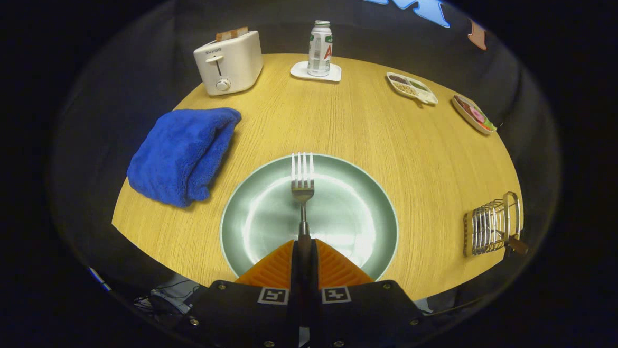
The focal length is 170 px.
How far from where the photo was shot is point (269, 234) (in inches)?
7.21

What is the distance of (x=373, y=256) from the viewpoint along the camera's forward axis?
0.552ft

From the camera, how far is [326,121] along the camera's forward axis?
0.292m

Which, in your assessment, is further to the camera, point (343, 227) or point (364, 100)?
point (364, 100)

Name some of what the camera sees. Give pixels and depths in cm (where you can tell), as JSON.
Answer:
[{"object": "metal fork", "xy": [302, 181]}, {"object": "white toaster", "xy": [228, 62], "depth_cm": 23.7}, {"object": "can", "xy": [320, 49], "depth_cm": 29.4}, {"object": "folded blue towel", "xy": [181, 155], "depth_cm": 16.0}, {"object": "wire cutlery holder", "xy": [490, 225]}, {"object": "pale green round plate", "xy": [355, 216], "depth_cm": 19.9}]

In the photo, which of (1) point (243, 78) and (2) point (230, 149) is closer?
(2) point (230, 149)

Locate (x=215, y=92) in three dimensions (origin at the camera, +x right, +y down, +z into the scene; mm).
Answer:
(-211, -211, 299)

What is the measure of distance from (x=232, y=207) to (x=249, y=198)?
25 millimetres

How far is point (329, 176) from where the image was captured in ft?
0.716

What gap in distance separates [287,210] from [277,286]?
0.129m

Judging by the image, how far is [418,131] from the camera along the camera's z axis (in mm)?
299

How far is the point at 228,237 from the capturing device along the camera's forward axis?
16.3cm

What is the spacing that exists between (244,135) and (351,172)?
18.4 cm

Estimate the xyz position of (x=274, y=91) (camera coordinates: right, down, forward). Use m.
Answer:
(-0.076, -0.211, 0.334)

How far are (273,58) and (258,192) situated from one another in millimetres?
558

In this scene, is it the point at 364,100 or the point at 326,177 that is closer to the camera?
the point at 326,177

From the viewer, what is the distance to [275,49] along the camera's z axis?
0.471m

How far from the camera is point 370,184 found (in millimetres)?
204
